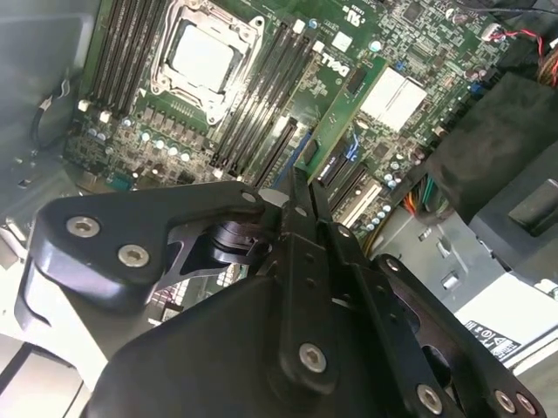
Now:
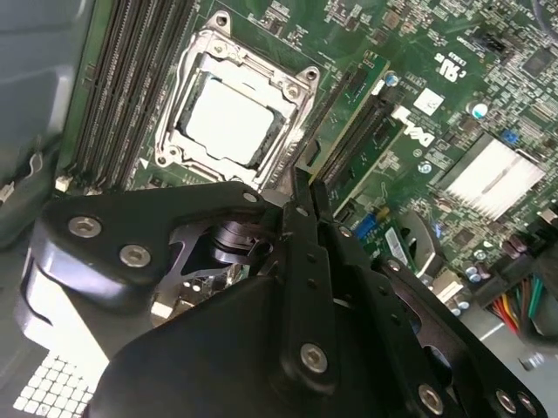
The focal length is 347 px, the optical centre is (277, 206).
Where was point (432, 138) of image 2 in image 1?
[348, 69]
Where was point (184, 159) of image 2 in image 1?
[171, 87]
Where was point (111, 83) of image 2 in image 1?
[119, 29]
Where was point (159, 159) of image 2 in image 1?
[154, 89]
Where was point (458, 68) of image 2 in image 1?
[359, 16]
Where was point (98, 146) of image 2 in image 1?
[109, 79]
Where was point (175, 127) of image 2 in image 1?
[165, 62]
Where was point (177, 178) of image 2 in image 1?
[167, 104]
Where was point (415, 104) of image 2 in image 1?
[333, 43]
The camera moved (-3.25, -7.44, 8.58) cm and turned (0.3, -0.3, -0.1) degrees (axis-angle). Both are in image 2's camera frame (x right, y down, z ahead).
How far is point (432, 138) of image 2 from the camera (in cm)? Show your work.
In image 1: (348, 69)
Lens distortion: small
With the camera's turn undone = (348, 69) rotated by (-0.3, 0.3, 0.1) degrees = (350, 71)
Parallax in x = 350 - 432 = -82 px
Pixels from centre = 350 - 277 = 73 px
Depth = (focal length × move right - pixels from centre × move ahead) / parallax = (347 × (-3.25) - 73 × 8.58) / (-82) = (-1127.75 - 626.34) / (-82) = -1754.09 / (-82) = 21.4 cm
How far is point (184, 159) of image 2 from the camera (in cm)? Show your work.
In image 1: (171, 87)
Lens distortion: small
With the camera's turn undone = (171, 87) rotated by (-0.3, 0.3, 0.1) degrees = (173, 89)
Parallax in y = 89 - 159 = -70 px
Pixels from centre = 89 - 206 = -117 px
Depth = (focal length × move down - pixels from centre × move ahead) / parallax = (347 × (-7.44) - (-117) × 8.58) / (-70) = (-2581.68 - (-1003.86)) / (-70) = -1577.82 / (-70) = 22.5 cm
